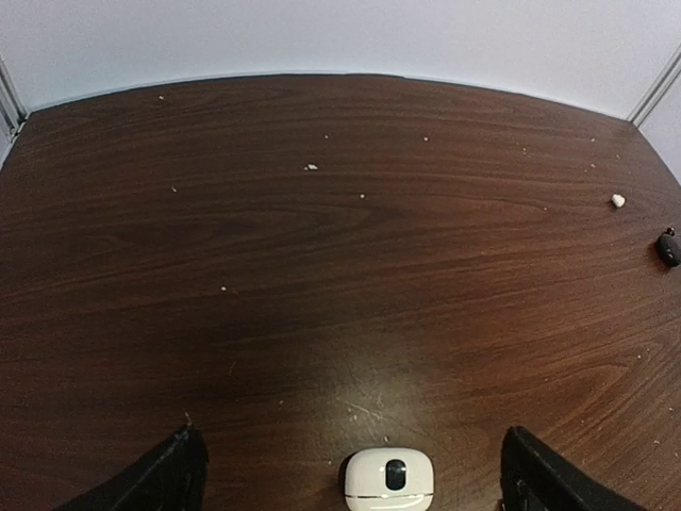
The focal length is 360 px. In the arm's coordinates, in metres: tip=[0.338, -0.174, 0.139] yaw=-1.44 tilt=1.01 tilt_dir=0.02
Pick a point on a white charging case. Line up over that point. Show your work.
White charging case: pixel (369, 492)
Spot straight below the gripper: (317, 462)
Error right in the picture ≈ 0.028 m
Error up in the picture ≈ -0.019 m
Picture right, in the arm's axes = (cos(yaw), sin(yaw)) = (cos(-1.44), sin(-1.44)) = (0.130, -0.991)
Picture up, in the arm's axes = (-sin(yaw), cos(yaw)) = (0.991, 0.130)
Move = error right × picture right + error up × picture up = 0.028 × (0.130, -0.991) + (-0.019) × (0.991, 0.130) = (-0.015, -0.030) m
New position = tip + move = (0.338, -0.174) + (-0.015, -0.030) = (0.323, -0.204) m
Distance to move = √((-0.015)² + (-0.030)²) = 0.034 m
Lined up before the move (within 0.02 m)? 0.034 ≥ 0.02, so no
